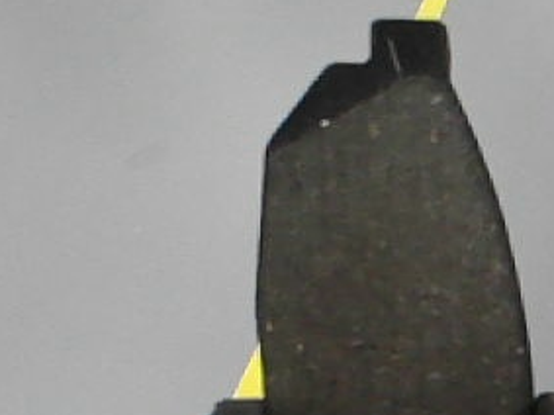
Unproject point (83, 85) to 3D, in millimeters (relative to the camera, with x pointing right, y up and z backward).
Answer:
(-399, 255, -2096)

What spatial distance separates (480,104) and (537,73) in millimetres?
152

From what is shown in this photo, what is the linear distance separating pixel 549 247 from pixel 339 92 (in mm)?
1451

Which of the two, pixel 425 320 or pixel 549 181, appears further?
pixel 549 181

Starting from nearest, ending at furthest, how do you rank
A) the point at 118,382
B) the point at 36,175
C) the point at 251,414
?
the point at 251,414
the point at 118,382
the point at 36,175

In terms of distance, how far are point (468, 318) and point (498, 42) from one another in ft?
6.36

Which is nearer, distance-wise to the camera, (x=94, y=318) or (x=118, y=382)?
(x=118, y=382)

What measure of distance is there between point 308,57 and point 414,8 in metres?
0.27

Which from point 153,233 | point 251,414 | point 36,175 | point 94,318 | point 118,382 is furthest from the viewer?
point 36,175

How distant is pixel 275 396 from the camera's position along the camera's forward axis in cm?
12.8

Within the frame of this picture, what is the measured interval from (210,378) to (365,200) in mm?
1331

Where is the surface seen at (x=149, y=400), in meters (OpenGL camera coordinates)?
(-0.180, -0.278, -1.420)

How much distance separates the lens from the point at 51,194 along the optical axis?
1822 mm

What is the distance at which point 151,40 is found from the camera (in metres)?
2.19

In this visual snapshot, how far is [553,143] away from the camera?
1708 millimetres

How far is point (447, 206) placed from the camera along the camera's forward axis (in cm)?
12.9

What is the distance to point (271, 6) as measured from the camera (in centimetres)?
222.0

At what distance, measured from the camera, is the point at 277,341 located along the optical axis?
5.02 inches

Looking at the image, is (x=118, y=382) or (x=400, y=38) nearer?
(x=400, y=38)

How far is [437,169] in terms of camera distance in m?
0.13

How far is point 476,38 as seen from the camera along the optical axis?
200.7cm

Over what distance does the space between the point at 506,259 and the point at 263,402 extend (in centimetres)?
3.8

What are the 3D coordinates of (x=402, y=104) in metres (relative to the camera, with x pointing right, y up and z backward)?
(0.017, 0.014, -0.130)
